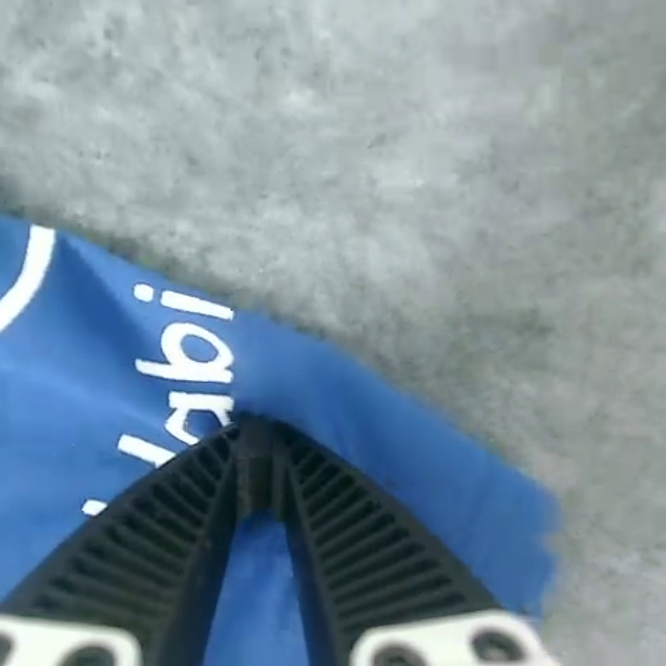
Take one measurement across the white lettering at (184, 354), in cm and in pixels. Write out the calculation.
Real size ≈ 1.1 cm
Opposite edges: (183, 381), (187, 322)
Apparent size = √((187 - 183)² + (381 - 322)²) = 59 px
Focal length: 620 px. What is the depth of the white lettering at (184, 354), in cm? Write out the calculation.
Depth = focal length · real size / apparent size = 620 · 1.1 / 59 = 11.6 cm
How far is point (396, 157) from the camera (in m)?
0.12
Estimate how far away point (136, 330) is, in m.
0.12
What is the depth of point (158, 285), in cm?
11.7
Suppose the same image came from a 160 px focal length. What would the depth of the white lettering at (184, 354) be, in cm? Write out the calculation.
Depth = focal length · real size / apparent size = 160 · 1.1 / 59 = 3.0 cm
